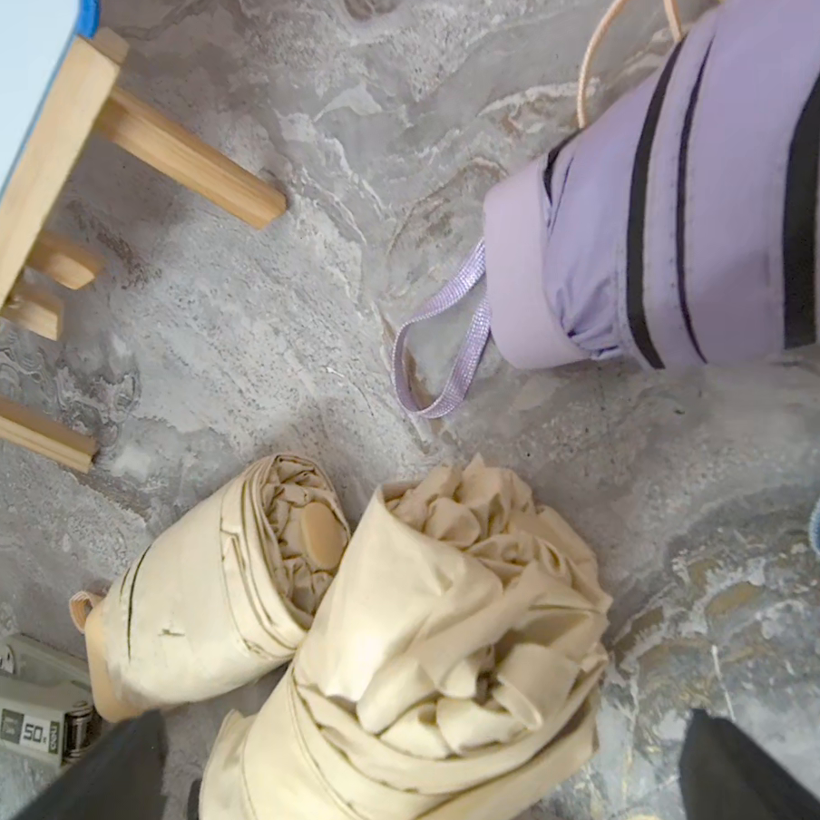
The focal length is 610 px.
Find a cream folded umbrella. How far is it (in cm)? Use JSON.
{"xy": [442, 601], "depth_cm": 13.1}
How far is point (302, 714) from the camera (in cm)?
16.0
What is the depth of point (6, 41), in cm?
19.8
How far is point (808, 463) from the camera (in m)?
0.143
